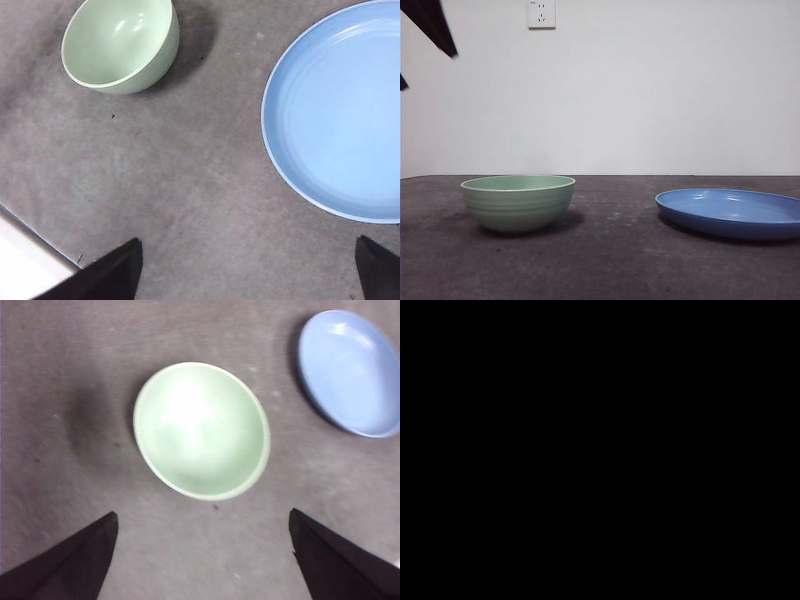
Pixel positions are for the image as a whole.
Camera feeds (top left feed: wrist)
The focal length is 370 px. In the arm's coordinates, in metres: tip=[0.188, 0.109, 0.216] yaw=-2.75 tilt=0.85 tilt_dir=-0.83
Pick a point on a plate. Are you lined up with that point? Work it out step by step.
Plate: pixel (385, 109)
Where the gripper would land if lowered vertically: (336, 291)
Offset right in the picture ≈ 0.056 m
Offset up in the picture ≈ 0.150 m
Picture right, in the arm's axes = (cos(yaw), sin(yaw)) = (cos(-2.75), sin(-2.75)) = (-0.924, -0.382)
Picture up, in the arm's axes = (-sin(yaw), cos(yaw)) = (0.382, -0.924)
Move = offset right × picture right + offset up × picture up = 0.056 × (-0.924, -0.382) + 0.150 × (0.382, -0.924) = (0.006, -0.160) m
Goal = tip + move = (0.188, 0.109) + (0.006, -0.160) = (0.194, -0.051) m
Distance to move = √(0.006² + (-0.160)²) = 0.160 m
Lined up (within 0.02 m)? 0.160 ≥ 0.02, so no
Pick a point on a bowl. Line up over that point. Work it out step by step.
Bowl: pixel (119, 35)
Where the gripper would land if lowered vertically: (336, 291)
Offset right in the picture ≈ -0.223 m
Offset up in the picture ≈ 0.286 m
Picture right, in the arm's axes = (cos(yaw), sin(yaw)) = (cos(-2.75), sin(-2.75)) = (-0.924, -0.382)
Picture up, in the arm's axes = (-sin(yaw), cos(yaw)) = (0.382, -0.924)
Move = offset right × picture right + offset up × picture up = -0.223 × (-0.924, -0.382) + 0.286 × (0.382, -0.924) = (0.315, -0.179) m
Goal = tip + move = (0.188, 0.109) + (0.315, -0.179) = (0.503, -0.070) m
Distance to move = √(0.315² + (-0.179)²) = 0.362 m
Lined up before moving (within 0.02 m)? 0.362 ≥ 0.02, so no
